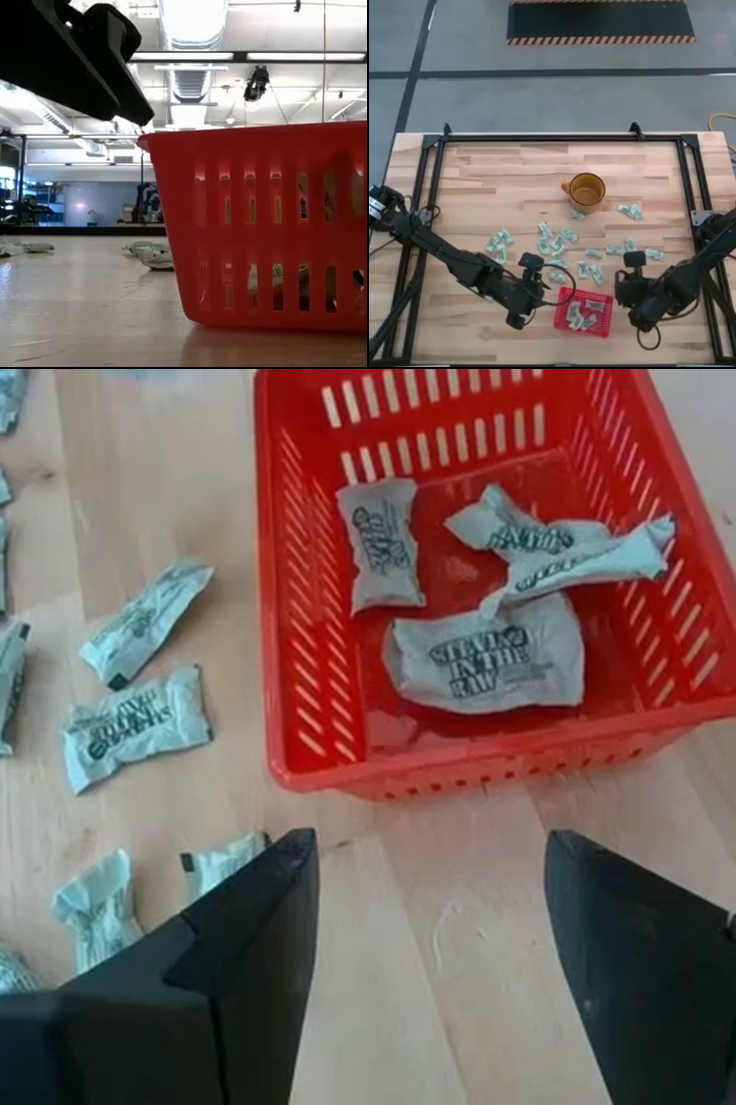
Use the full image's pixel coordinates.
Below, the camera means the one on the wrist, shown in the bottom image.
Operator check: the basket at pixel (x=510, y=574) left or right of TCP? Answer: right
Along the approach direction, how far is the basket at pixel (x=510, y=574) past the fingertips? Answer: roughly 0.118 m
